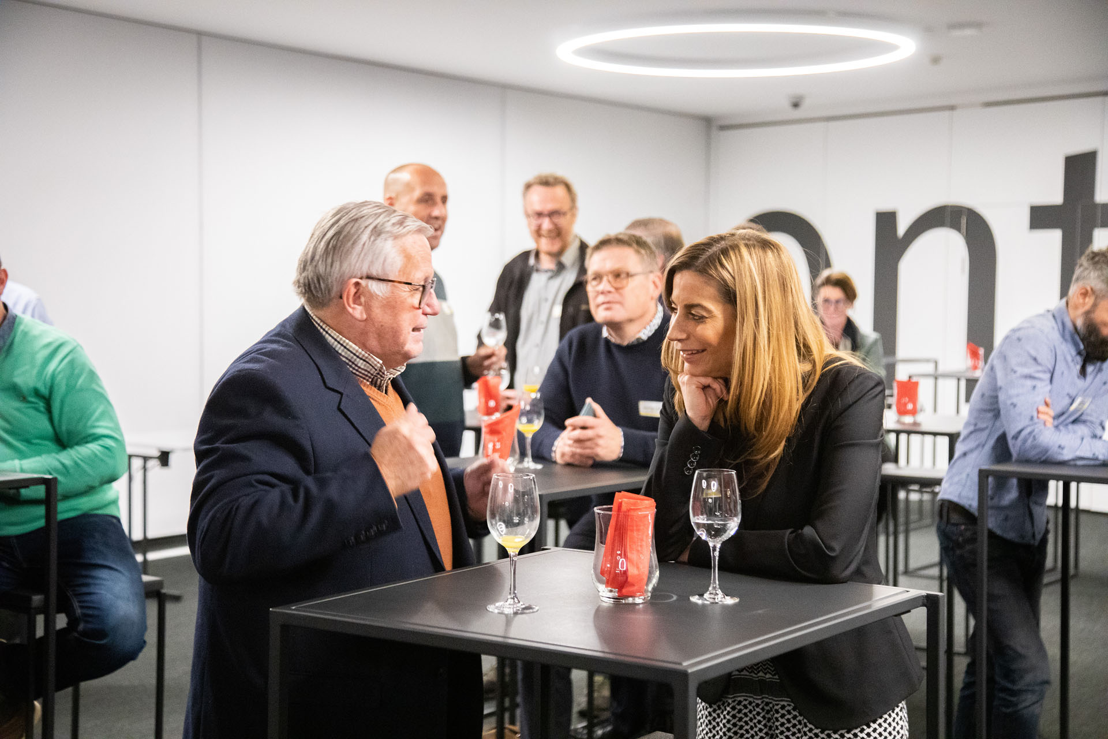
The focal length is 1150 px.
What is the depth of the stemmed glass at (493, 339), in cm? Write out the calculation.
Edge pixels: (496, 312), (500, 389)
Real size ~ 29.9 cm
Apparent size = sqrt((500 - 496)**2 + (389 - 312)**2) = 77 px
Distance from the camera = focal length * real size / apparent size = 1150 * 29.9 / 77 = 446.6 cm
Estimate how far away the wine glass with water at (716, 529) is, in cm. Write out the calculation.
Edge pixels: (715, 468), (715, 603)
Real size ~ 20.9 cm
Apparent size = 603 - 468 = 135 px
Distance from the camera = focal length * real size / apparent size = 1150 * 20.9 / 135 = 178.0 cm
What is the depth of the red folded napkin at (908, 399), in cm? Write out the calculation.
Edge pixels: (907, 379), (907, 415)
Real size ~ 15.9 cm
Apparent size = 415 - 379 = 36 px
Distance from the camera = focal length * real size / apparent size = 1150 * 15.9 / 36 = 507.9 cm
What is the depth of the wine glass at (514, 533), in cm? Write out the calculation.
Edge pixels: (512, 472), (512, 614)
Real size ~ 21.3 cm
Apparent size = 614 - 472 = 142 px
Distance from the camera = focal length * real size / apparent size = 1150 * 21.3 / 142 = 172.5 cm
